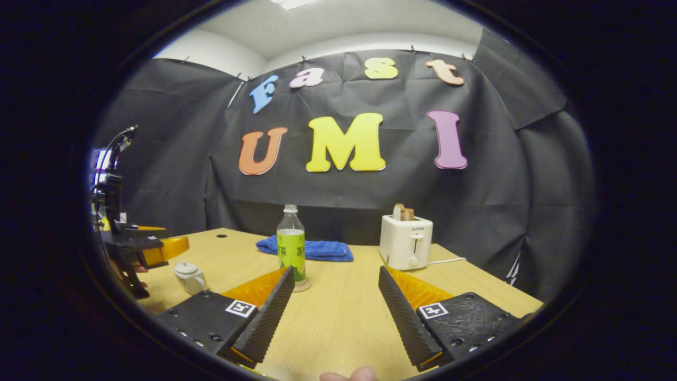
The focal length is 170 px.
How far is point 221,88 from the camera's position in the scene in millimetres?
969

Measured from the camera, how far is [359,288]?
350mm

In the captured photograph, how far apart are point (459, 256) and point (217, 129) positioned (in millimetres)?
1818

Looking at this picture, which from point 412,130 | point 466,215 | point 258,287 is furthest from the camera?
point 412,130

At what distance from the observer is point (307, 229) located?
2.471 feet

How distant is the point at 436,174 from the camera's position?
0.594m

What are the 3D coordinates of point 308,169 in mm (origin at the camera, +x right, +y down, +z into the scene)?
(-151, -133, 772)

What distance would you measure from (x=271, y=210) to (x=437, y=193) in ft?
2.482

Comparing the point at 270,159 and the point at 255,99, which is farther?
the point at 255,99

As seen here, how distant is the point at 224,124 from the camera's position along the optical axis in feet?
3.393

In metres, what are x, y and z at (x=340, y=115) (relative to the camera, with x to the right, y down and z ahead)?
(-0.001, -0.461, 0.779)

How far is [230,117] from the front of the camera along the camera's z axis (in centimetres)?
103.4

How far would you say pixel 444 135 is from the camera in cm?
57.5

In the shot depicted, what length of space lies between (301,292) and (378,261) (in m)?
0.295

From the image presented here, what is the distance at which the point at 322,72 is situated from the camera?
87.9 centimetres

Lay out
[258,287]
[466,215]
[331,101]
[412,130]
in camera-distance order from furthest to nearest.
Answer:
[331,101]
[412,130]
[466,215]
[258,287]

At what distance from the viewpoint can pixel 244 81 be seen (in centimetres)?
114.8

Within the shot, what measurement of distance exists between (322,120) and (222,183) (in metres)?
0.769

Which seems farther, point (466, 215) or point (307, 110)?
point (307, 110)

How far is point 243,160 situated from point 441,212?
1091mm

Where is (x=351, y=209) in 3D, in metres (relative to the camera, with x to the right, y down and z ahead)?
(0.048, 0.070, 0.700)

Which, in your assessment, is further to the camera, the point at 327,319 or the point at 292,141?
the point at 292,141

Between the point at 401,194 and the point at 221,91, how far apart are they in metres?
1.746
